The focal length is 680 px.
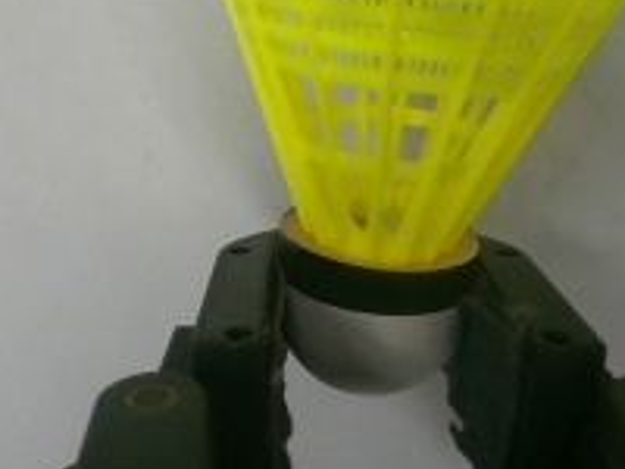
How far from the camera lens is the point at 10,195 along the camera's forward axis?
5.16 inches

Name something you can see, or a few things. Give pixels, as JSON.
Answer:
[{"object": "yellow plastic shuttlecock", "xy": [420, 54]}]

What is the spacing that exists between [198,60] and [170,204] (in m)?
0.027

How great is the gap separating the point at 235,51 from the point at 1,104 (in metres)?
0.046

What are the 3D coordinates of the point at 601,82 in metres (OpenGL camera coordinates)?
(0.050, 0.026, -0.119)

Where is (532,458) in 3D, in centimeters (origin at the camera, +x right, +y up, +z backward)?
(2.4, -2.4, -7.3)

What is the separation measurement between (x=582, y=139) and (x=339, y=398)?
0.065m

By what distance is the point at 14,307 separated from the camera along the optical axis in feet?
0.443

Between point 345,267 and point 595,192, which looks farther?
point 595,192

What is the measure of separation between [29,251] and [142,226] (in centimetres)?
2.4

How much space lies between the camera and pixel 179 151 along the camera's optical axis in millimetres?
127

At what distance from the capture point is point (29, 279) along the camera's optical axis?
0.134 m

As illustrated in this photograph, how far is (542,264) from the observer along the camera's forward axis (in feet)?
0.408

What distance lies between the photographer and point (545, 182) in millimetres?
122

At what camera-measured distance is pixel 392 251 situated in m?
0.072

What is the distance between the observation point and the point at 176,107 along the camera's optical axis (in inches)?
4.94

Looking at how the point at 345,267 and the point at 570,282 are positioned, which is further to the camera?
the point at 570,282
